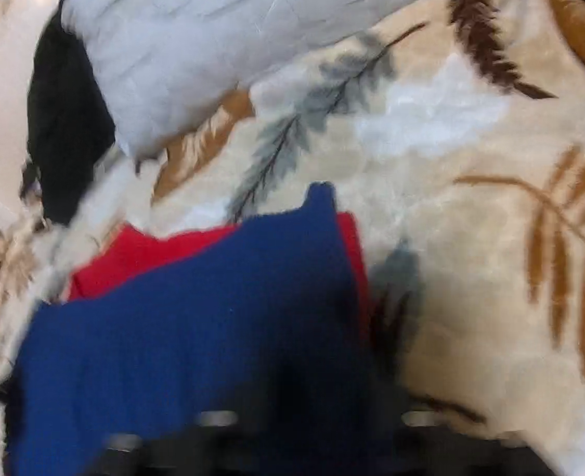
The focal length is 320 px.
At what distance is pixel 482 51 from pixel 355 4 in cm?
12.1

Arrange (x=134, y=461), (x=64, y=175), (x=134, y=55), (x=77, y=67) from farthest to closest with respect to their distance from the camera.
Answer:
(x=64, y=175), (x=77, y=67), (x=134, y=55), (x=134, y=461)

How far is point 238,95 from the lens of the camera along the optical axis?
0.280 m

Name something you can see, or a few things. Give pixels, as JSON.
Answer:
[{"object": "blue garment", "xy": [206, 323]}]

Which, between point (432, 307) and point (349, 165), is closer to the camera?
point (432, 307)

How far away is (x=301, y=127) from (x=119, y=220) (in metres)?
0.228

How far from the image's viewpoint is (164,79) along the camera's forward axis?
10.81 inches

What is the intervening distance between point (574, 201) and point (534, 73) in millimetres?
117

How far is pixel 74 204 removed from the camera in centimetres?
43.8

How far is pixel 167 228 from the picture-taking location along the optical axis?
25.6cm

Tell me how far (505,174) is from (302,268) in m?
0.103

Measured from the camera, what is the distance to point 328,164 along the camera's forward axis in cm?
19.5

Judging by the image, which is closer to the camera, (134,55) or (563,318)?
(563,318)

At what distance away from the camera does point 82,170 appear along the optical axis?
1.474ft

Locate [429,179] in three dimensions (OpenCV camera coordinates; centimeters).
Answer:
(6.6, -2.9, 14.4)

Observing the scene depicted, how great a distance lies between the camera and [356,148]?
18.3 centimetres

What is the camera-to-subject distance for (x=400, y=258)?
0.142 meters

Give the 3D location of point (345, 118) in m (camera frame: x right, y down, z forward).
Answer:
(0.033, -0.079, 0.198)
